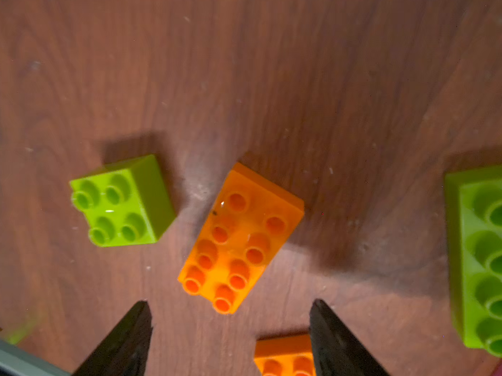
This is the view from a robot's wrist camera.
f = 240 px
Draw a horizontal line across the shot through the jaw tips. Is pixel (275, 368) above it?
no
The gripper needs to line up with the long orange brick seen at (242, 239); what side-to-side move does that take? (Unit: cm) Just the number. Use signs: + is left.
-0.3
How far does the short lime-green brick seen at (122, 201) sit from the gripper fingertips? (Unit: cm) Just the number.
6.1
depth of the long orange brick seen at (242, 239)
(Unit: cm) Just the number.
9.9
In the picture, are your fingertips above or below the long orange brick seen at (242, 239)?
below
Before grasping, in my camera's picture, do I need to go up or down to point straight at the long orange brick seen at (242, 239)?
up
